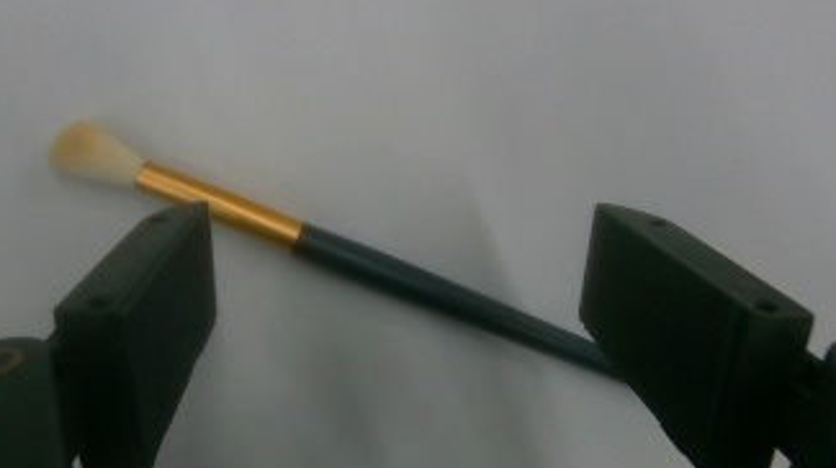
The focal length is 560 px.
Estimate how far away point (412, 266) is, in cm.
12.7
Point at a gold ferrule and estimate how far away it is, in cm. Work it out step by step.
Pixel: (160, 181)
Edges: (140, 173), (296, 234)
Span in pixels = √((296 - 140)² + (234 - 173)²) = 168 px
True span ≈ 3.6 cm
Distance = focal length · true span / span in pixels = 560 · 3.6 / 168 = 12.0 cm
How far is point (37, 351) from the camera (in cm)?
6.2
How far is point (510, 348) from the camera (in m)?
0.13
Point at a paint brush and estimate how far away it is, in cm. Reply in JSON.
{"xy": [91, 155], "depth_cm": 11.9}
